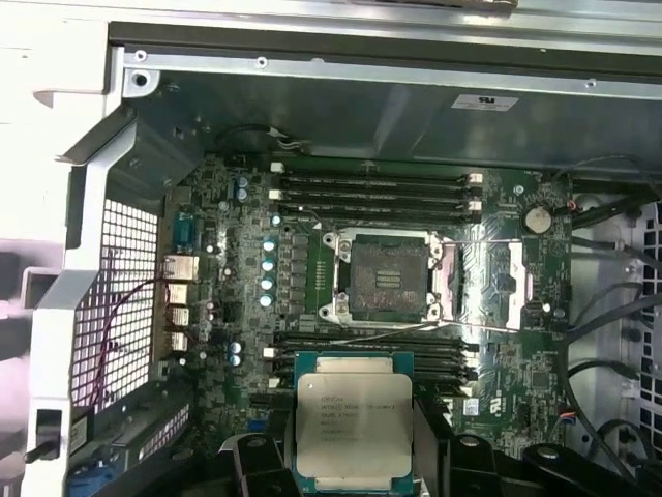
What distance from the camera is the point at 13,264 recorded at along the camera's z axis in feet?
1.056

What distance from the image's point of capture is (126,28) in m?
0.166

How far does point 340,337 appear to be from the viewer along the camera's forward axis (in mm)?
314

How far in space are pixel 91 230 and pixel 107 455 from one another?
111 millimetres

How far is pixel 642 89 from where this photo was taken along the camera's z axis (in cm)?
17.5

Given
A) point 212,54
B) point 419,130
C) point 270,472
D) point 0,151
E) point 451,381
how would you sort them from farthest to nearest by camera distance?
point 0,151
point 451,381
point 419,130
point 212,54
point 270,472

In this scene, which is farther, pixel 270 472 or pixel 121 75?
pixel 121 75

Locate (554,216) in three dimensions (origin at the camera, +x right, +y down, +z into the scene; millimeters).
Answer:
(177, -29, 321)

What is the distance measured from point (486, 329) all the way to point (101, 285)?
265 millimetres

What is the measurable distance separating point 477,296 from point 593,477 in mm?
232

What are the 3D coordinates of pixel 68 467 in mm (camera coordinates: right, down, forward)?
(-105, 86, 162)

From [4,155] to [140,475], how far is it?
0.352 m

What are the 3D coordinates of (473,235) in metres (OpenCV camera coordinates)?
(0.111, -0.014, 0.319)

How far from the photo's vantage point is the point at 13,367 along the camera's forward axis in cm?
32.0

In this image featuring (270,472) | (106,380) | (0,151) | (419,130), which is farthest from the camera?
(0,151)

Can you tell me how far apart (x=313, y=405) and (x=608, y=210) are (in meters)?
0.308

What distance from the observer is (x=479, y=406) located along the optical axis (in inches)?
12.37

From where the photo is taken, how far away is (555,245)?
320mm

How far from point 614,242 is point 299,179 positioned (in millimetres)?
264

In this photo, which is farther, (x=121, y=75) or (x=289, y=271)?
(x=289, y=271)

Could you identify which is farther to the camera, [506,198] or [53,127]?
[506,198]

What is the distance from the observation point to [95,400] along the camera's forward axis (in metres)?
0.192

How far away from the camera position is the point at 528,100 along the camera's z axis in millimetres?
203
